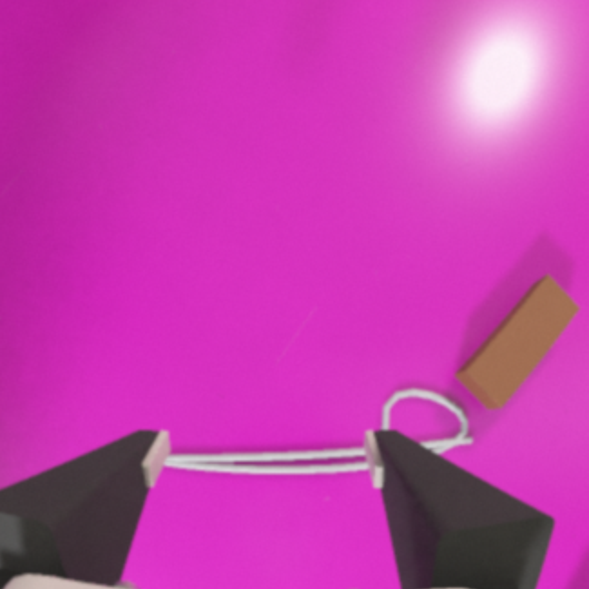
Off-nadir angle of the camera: 15 deg
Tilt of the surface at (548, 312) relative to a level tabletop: 0 deg
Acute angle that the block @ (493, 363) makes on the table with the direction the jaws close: 42 deg
